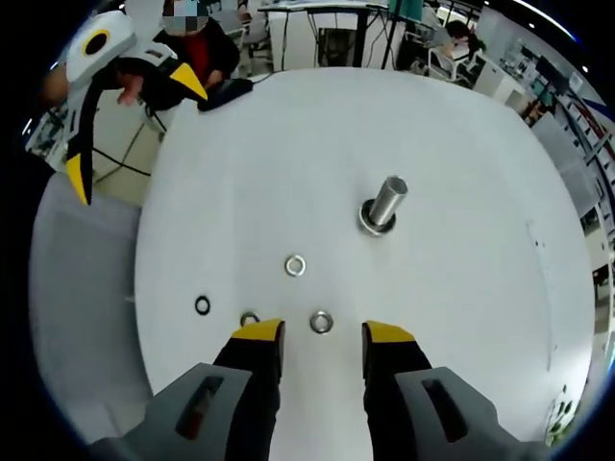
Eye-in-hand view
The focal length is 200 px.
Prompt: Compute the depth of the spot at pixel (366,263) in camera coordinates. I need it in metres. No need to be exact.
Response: That's 0.18 m.

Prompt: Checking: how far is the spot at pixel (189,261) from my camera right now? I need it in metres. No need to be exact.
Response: I'd estimate 0.18 m.

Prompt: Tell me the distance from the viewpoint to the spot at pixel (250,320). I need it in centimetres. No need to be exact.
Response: It's 16 cm away.

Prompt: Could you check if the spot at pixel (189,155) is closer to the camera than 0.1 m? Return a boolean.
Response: false

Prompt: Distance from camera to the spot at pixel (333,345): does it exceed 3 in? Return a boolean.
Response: true

